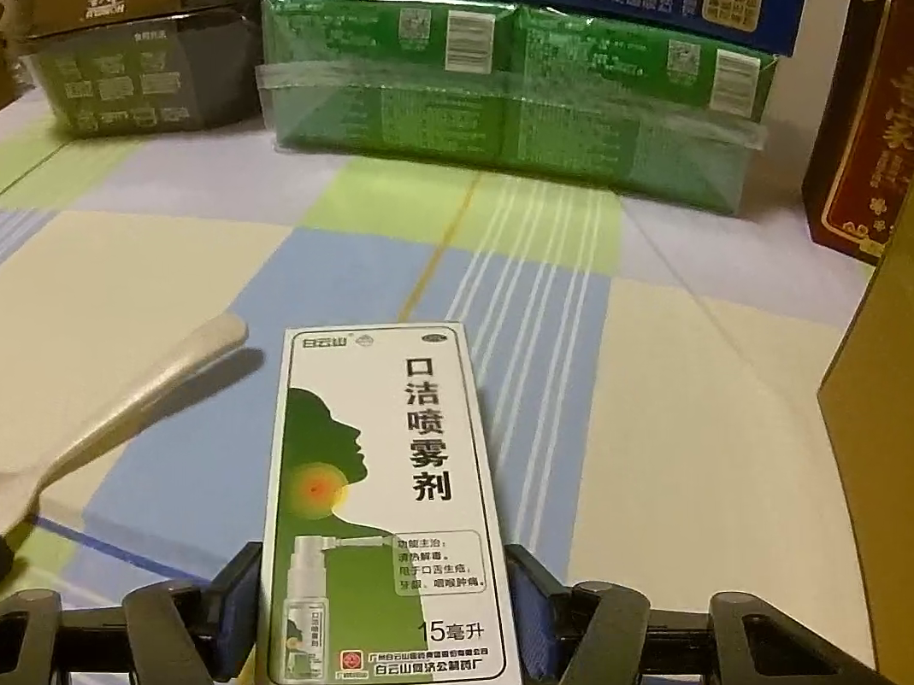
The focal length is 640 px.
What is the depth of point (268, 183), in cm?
32.2
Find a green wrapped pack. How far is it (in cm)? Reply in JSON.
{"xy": [516, 96], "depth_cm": 28.6}
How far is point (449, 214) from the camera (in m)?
0.294
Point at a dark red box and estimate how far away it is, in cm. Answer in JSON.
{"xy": [901, 122], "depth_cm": 21.0}
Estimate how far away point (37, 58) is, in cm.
32.5
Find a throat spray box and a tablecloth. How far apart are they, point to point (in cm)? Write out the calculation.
Throat spray box: at (388, 498), depth: about 13.5 cm
Tablecloth: at (183, 276), depth: about 26.9 cm
Offset across the image: about 11.7 cm
Depth offset = 26.9 - 13.5 = 13.4 cm
Distance = sqrt(offset across the image^2 + depth offset^2) = sqrt(11.7^2 + 13.4^2) = 17.8 cm
